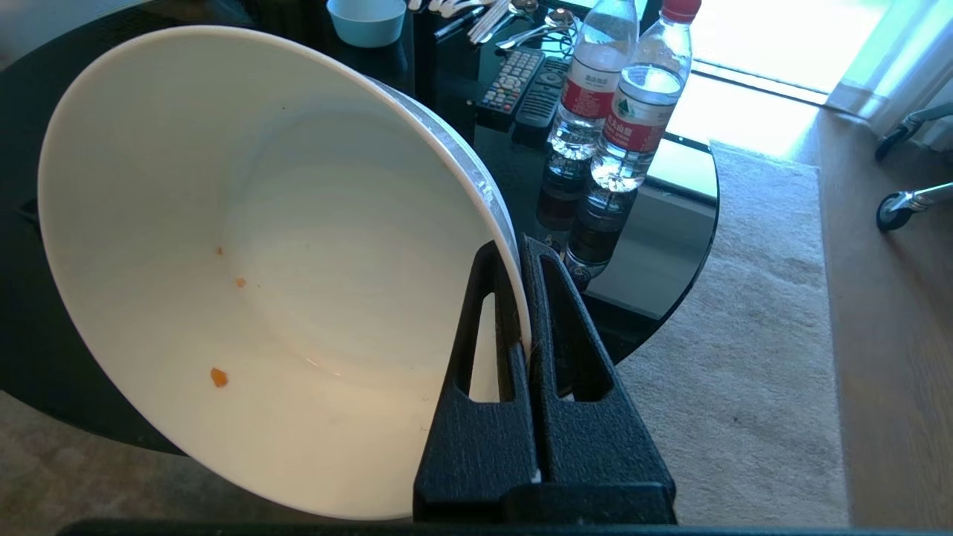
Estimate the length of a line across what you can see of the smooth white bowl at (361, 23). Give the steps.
Real size ~ 10.5 cm
Opposite edges: (333, 23), (402, 23)
Apparent size = 402 - 333 = 69 px
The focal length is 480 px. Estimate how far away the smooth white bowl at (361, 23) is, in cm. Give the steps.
Distance from the camera = focal length * real size / apparent size = 480 * 10.5 / 69 = 73.0 cm
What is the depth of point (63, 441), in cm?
74.5
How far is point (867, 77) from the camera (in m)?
1.494
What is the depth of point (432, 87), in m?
0.681
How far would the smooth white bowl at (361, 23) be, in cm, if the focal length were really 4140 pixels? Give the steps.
Distance from the camera = focal length * real size / apparent size = 4140 * 10.5 / 69 = 630.0 cm
